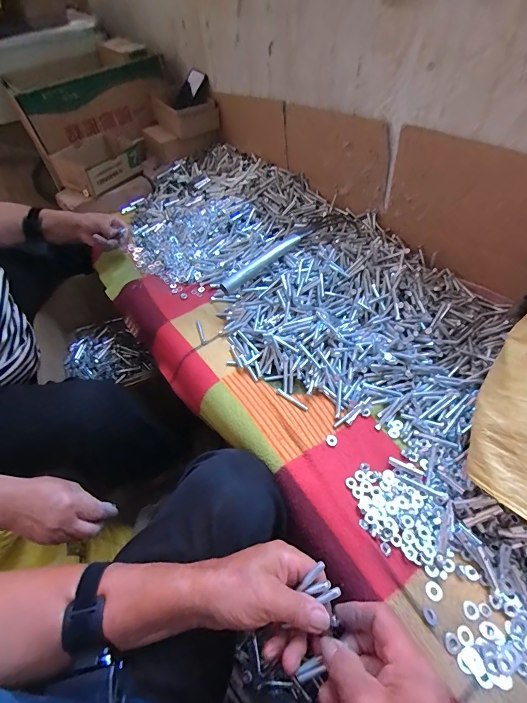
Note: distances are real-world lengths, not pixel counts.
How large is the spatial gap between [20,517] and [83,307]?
0.690m

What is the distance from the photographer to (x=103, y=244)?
777 millimetres

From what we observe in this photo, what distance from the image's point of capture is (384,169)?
2.034 feet

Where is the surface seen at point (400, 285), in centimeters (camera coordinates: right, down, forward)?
(22.8, -11.0, 56.8)

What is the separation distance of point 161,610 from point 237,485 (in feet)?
0.442

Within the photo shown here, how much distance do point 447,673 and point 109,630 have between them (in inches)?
12.85

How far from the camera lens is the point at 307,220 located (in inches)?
29.96

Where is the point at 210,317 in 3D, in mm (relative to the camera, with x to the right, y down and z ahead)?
(-103, -66, 664)

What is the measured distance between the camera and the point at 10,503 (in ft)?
1.407

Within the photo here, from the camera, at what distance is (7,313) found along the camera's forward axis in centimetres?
65.1

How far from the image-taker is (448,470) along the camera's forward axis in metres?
0.440

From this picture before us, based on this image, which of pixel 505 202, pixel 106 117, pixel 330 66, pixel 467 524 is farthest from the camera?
pixel 106 117

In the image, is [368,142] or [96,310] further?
[96,310]

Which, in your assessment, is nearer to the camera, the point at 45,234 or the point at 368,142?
the point at 368,142

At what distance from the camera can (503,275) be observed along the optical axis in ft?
1.763

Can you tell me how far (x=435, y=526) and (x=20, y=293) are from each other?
1.019 metres

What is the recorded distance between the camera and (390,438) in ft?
1.614

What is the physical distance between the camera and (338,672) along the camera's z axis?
0.273m

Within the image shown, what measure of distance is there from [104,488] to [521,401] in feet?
2.308

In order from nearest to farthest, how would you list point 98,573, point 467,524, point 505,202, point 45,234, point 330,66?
1. point 98,573
2. point 467,524
3. point 505,202
4. point 330,66
5. point 45,234

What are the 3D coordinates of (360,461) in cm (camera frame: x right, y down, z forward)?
(13.4, 15.2, 47.0)

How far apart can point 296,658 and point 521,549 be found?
0.277 meters

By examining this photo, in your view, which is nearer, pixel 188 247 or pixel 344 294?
pixel 344 294
